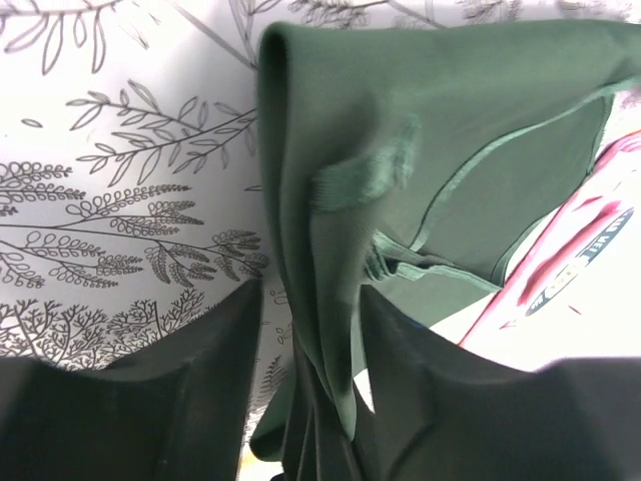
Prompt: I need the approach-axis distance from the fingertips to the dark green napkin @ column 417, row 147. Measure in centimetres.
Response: 3.9

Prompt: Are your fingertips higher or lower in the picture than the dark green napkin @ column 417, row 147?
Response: lower

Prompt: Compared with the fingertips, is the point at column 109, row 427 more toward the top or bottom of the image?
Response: bottom

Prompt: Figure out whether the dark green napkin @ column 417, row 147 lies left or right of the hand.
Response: right

